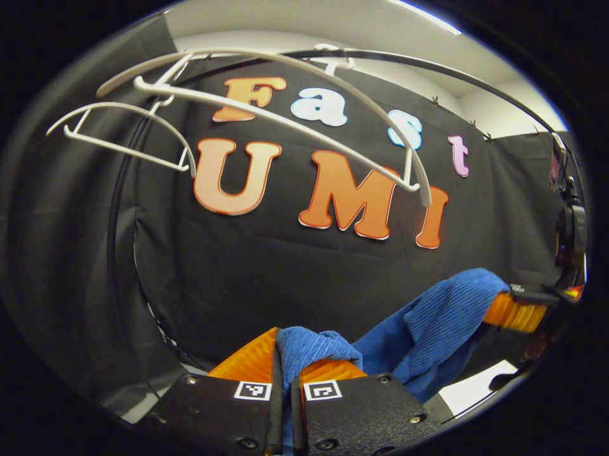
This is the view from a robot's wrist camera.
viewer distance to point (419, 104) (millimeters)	781
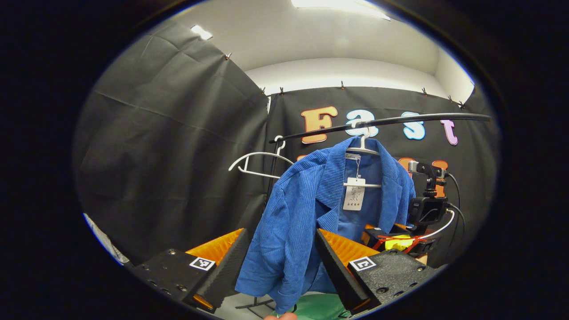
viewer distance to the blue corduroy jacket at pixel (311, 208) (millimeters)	274
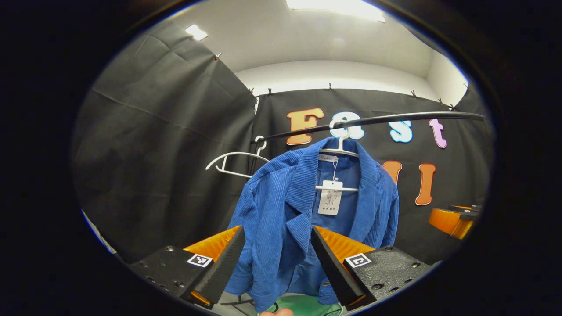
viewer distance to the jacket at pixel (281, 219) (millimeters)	256
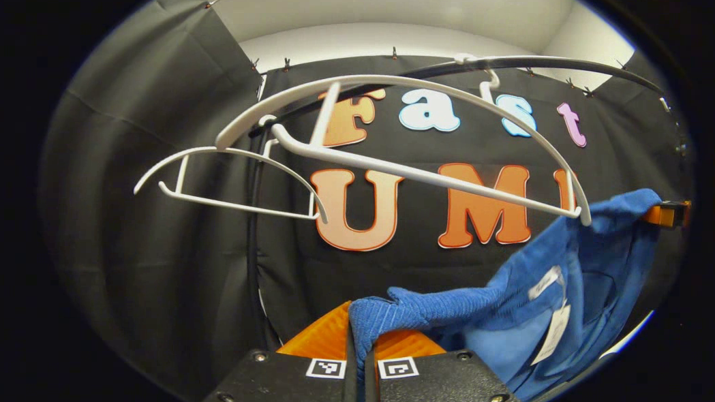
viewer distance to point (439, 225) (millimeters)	665
